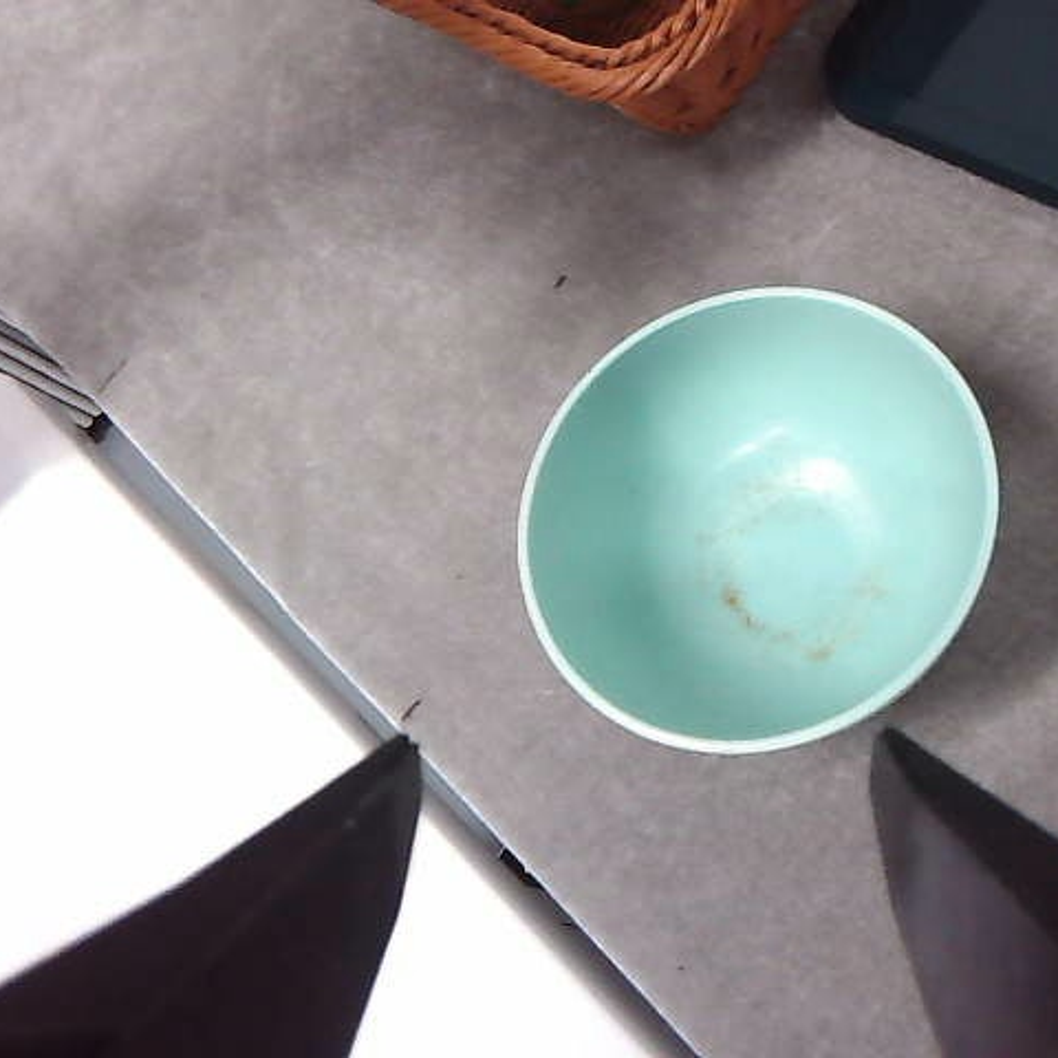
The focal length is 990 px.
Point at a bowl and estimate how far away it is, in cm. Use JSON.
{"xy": [759, 534], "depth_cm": 29.8}
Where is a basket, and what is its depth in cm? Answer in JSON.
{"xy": [664, 60], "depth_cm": 29.0}
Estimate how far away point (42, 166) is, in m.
0.495
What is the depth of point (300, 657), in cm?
34.7
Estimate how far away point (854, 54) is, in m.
0.336
